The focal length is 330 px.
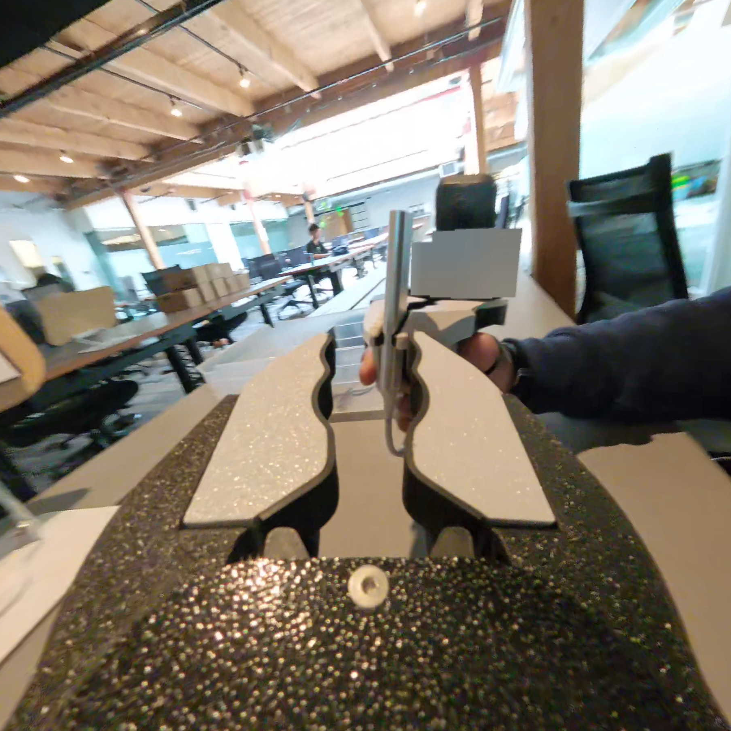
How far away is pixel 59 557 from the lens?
0.328 meters

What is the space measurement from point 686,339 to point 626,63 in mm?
4909

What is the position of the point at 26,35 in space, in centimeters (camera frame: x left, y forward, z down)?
(190.5, 188.6, -185.4)

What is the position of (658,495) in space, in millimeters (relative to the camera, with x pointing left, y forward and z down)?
(-224, 245, 100)

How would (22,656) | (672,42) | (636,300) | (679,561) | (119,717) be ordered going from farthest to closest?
(672,42) > (636,300) > (22,656) > (679,561) > (119,717)

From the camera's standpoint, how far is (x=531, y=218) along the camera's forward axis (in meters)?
1.502

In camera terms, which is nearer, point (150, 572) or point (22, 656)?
point (150, 572)

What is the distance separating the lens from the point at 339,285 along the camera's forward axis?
15.403 feet

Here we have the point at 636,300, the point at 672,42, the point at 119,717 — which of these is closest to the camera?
the point at 119,717

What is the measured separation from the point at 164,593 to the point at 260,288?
2.875 m

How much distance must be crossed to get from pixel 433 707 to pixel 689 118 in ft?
13.222

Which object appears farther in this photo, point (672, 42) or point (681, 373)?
point (672, 42)

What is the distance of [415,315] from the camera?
0.528ft

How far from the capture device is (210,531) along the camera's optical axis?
0.061 metres

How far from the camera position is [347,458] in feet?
1.232

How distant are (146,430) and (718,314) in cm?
75.9

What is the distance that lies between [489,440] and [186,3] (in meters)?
4.355

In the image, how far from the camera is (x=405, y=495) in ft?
0.248

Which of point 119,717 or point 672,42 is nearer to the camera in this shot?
point 119,717

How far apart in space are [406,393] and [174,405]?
59.6 cm

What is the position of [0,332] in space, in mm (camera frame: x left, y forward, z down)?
(398, 367, -36)

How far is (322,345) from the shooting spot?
4.53 inches

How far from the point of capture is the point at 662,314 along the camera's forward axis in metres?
0.292
